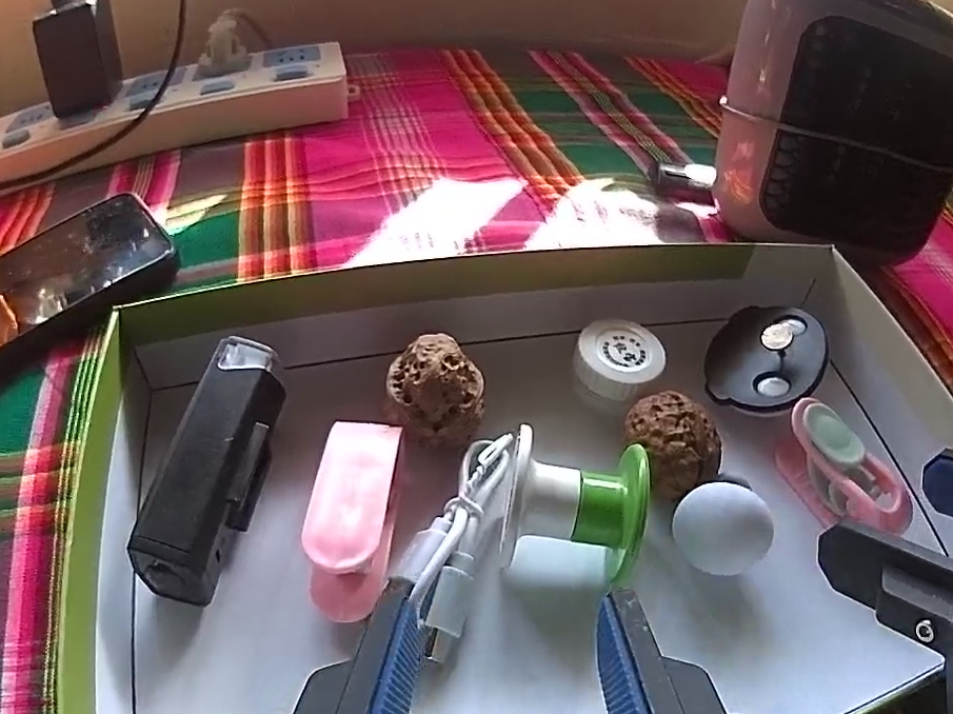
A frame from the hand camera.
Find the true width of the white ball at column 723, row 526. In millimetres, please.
Approx. 23 mm.

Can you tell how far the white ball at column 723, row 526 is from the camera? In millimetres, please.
Approx. 150 mm.

